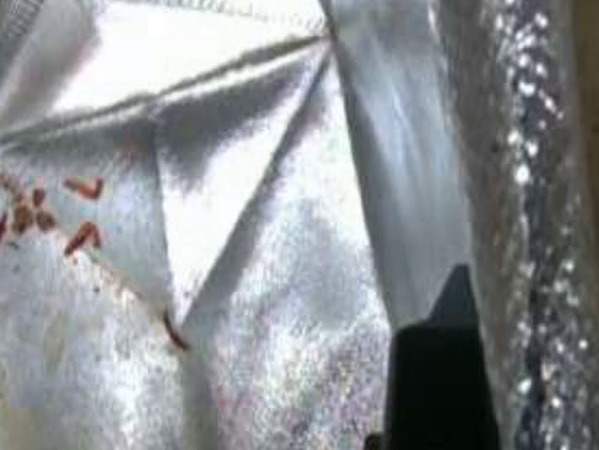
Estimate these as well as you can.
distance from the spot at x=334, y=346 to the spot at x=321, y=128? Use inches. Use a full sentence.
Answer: The actual distance between the spot at x=334, y=346 and the spot at x=321, y=128 is close to 2.7in.
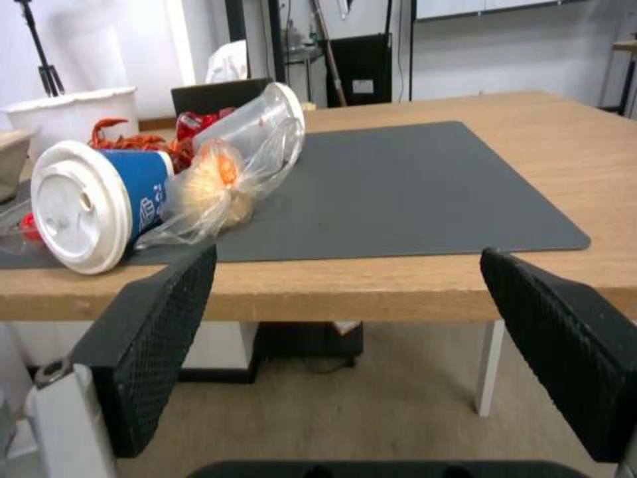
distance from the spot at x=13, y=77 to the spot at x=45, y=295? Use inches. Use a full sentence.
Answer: The actual distance between the spot at x=13, y=77 and the spot at x=45, y=295 is close to 36.4in.
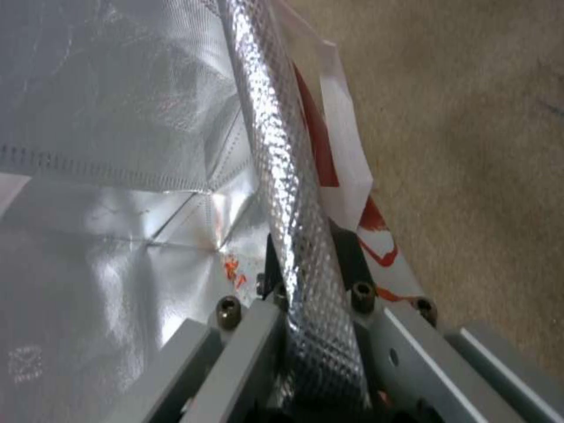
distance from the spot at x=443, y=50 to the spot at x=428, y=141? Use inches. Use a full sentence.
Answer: The actual distance between the spot at x=443, y=50 and the spot at x=428, y=141 is close to 8.0in.
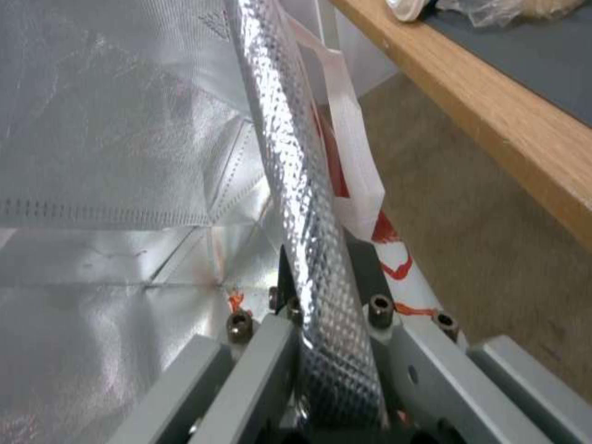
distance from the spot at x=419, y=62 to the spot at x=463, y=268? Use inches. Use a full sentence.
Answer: The actual distance between the spot at x=419, y=62 and the spot at x=463, y=268 is close to 30.8in.
